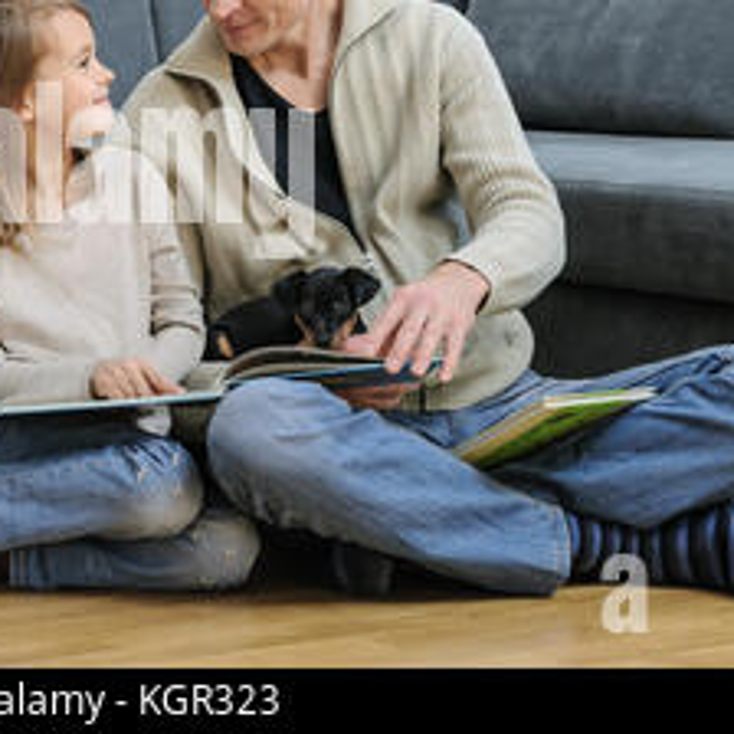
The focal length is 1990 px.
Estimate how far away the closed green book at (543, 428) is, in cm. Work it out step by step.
Endpoints: (469, 464), (648, 387)
Real size ≈ 18.4 cm
Size in the image = sqrt((648 - 469)^2 + (464 - 387)^2) = 195 px
Distance from the camera = focal length * real size / size in the image = 1990 * 18.4 / 195 = 187.8 cm
